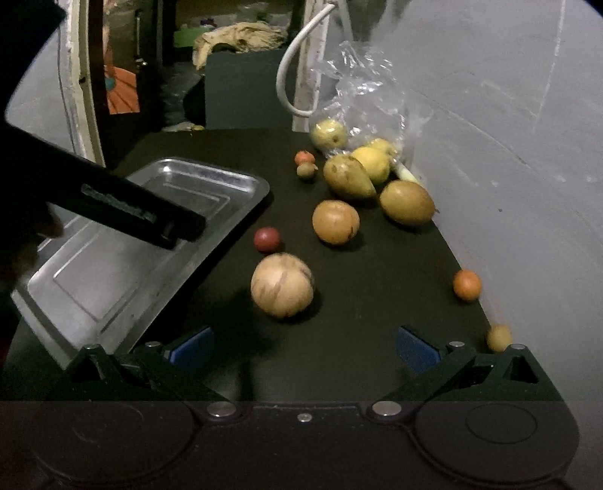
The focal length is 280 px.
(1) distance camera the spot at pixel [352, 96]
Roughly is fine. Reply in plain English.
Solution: It's roughly 37 centimeters from the lens.
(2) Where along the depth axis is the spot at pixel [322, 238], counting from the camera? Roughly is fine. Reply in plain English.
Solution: 28 centimeters or so.
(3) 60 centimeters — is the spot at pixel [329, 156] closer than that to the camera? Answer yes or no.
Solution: yes
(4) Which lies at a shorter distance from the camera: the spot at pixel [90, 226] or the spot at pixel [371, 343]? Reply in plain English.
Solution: The closer one is the spot at pixel [371, 343].
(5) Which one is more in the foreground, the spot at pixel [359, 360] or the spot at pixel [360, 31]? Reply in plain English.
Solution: It's the spot at pixel [359, 360].
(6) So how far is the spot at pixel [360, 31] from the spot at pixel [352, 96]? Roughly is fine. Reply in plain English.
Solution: Looks like 36 centimeters.
